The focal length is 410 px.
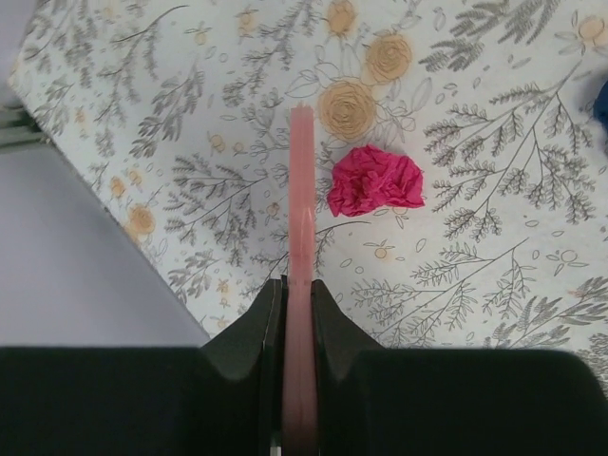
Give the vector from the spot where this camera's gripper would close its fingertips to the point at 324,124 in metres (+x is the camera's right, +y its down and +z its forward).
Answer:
(0.016, -0.091, 0.131)

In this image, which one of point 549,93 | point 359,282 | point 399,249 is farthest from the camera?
point 359,282

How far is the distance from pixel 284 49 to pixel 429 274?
0.599ft

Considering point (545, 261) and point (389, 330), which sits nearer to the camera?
point (545, 261)

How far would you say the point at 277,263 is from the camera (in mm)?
335

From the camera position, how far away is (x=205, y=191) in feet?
1.12

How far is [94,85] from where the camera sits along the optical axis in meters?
0.35

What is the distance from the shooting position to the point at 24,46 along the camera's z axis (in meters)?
0.37

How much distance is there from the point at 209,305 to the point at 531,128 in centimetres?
29.7

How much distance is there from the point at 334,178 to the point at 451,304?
12.2 centimetres

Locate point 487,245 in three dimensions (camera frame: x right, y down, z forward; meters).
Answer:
(0.119, 0.011, 0.263)

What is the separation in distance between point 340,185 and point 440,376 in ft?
0.79

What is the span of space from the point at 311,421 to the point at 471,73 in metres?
0.22

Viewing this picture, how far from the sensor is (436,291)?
0.944 feet

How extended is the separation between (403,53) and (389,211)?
0.329ft

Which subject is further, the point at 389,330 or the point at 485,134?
the point at 389,330

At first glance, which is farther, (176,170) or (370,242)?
(176,170)

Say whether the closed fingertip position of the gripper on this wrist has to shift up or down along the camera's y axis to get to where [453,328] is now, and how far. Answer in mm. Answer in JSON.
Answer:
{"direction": "down", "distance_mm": 52}

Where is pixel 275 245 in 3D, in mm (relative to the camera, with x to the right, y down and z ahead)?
(-23, 14, 330)

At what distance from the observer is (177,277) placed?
0.39 metres

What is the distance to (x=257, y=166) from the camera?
12.30 inches

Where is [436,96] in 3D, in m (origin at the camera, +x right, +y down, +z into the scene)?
(0.080, -0.079, 0.246)

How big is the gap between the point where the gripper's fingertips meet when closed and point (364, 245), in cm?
15.7

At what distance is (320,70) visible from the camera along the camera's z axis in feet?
0.88

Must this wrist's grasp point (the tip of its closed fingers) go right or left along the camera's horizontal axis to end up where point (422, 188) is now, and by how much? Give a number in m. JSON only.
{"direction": "right", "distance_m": 0.079}

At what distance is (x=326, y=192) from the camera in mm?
296

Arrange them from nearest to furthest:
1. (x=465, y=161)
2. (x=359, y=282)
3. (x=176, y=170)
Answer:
(x=465, y=161) → (x=359, y=282) → (x=176, y=170)
